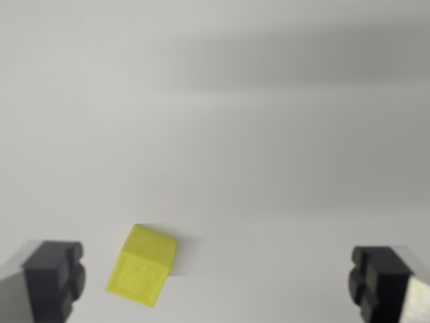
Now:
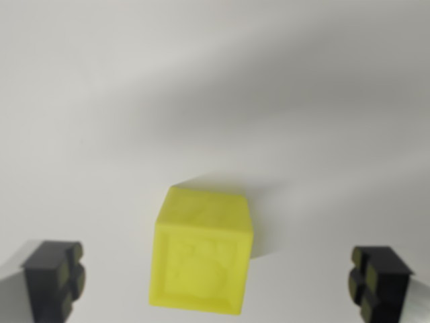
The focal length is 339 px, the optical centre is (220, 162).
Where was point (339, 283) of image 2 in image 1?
[217, 302]
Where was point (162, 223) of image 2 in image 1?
[124, 250]
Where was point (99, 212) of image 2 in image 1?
[87, 227]
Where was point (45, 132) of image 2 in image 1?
[70, 176]
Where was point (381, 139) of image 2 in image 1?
[258, 231]
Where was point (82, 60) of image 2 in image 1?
[105, 146]
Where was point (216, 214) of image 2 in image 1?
[155, 250]
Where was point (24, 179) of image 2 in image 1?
[48, 197]
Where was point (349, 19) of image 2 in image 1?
[254, 167]
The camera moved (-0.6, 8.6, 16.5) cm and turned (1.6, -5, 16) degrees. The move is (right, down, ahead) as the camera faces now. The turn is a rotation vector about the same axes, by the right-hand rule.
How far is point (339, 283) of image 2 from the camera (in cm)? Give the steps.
Match in image 1: (217, 302)
Lens distortion: small
Without the rotation = (217, 302) rotated by (-1.6, 5, -16) degrees = (287, 305)
Parallax in x = 287 − 339 = -52 px
Pixels from centre = 287 − 220 = 67 px
Depth = (focal length × move right − pixels from centre × move ahead) / parallax = (339 × (-0.6) − 67 × 16.5) / (-52) = (-203.4 − 1105.5) / (-52) = -1308.9 / (-52) = 25.2 cm
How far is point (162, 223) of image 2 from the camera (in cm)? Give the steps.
Match in image 1: (124, 250)
Lens distortion: small
Without the rotation = (124, 250) rotated by (-1.6, 5, -16) degrees = (183, 277)
Parallax in y = 277 − 223 = 54 px
Pixels from centre = 277 − 162 = 115 px
Depth = (focal length × move down − pixels from centre × move ahead) / parallax = (339 × 8.6 − 115 × 16.5) / 54 = (2915.4 − 1897.5) / 54 = 1017.9 / 54 = 18.8 cm
